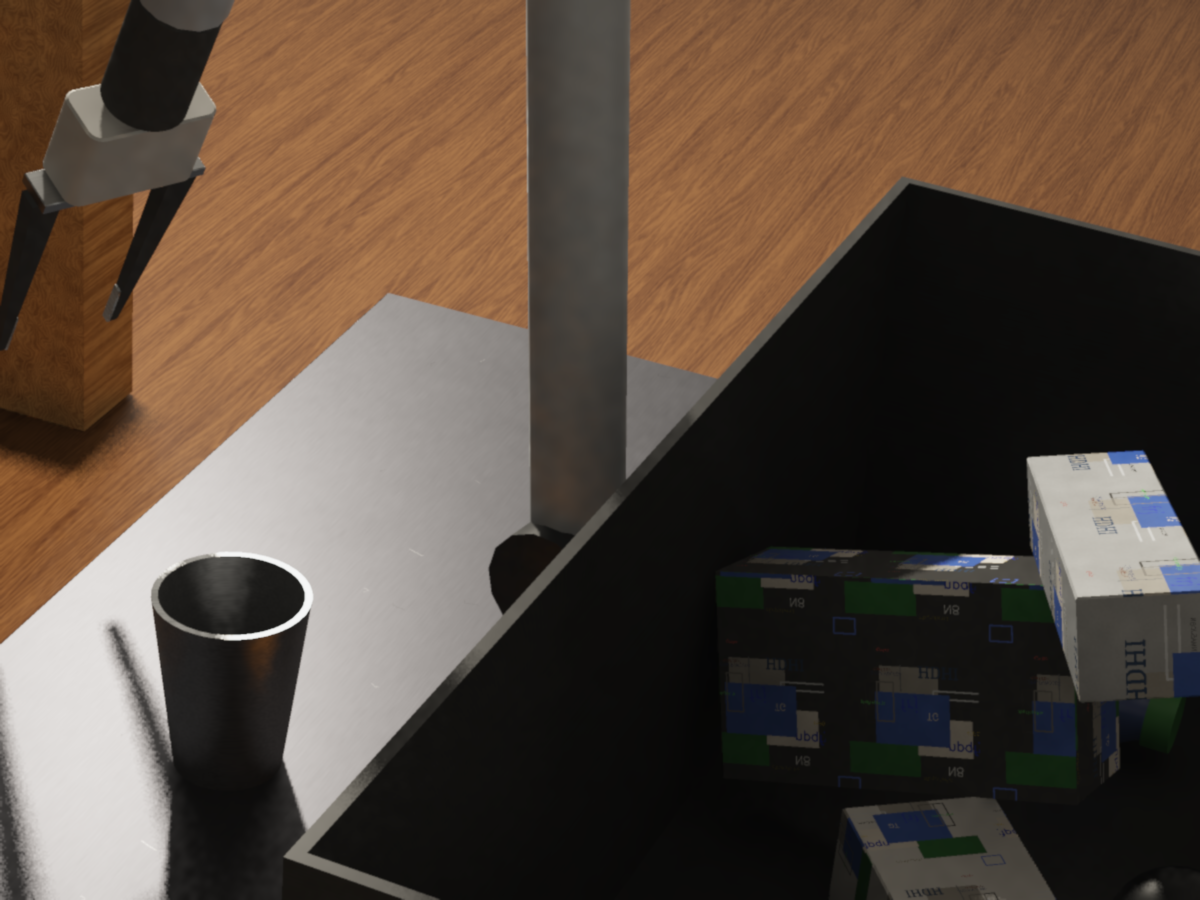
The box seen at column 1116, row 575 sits 104 centimetres from the camera.
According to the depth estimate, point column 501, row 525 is 149 centimetres from the camera.
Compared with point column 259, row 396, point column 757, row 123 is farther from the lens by 73 centimetres.
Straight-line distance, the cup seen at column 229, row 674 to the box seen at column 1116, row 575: 40 centimetres.
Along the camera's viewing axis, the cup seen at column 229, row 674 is 123 centimetres out.
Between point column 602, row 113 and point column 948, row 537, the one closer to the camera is point column 602, row 113.
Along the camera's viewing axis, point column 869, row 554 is 125 centimetres out.
